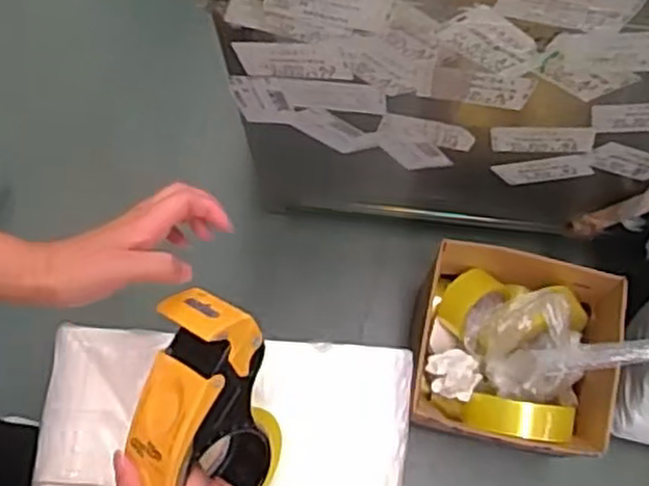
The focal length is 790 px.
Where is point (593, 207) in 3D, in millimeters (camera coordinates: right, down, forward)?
(429, -57, 1239)

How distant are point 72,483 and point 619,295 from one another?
34.21 inches

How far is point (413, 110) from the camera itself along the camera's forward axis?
1002 millimetres

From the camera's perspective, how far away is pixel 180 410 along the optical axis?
0.544 meters

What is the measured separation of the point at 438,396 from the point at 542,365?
6.79 inches

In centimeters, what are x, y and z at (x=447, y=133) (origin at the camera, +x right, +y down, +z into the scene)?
(16.6, -14.8, 105.5)

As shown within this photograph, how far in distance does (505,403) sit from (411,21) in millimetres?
626

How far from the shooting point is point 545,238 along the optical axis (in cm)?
148.5

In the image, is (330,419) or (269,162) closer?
(330,419)

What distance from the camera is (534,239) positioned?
1.493m

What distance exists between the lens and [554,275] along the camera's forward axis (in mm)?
1209

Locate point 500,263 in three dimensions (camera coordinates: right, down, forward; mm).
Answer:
(279, 32, 1233)

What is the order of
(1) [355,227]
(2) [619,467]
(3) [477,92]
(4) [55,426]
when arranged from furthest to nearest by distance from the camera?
1. (1) [355,227]
2. (2) [619,467]
3. (3) [477,92]
4. (4) [55,426]

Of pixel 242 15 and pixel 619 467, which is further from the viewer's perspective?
pixel 619 467

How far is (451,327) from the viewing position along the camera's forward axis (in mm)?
1264

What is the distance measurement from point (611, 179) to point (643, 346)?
0.248 m

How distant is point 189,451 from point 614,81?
24.44 inches

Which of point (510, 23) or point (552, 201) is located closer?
point (510, 23)

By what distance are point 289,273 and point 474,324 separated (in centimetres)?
51.2

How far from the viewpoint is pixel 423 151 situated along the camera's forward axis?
3.656ft

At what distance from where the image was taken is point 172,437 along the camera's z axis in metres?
0.539

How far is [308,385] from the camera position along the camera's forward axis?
0.669 m

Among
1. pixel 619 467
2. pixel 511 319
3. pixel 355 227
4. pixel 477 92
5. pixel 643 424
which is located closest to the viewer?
pixel 477 92
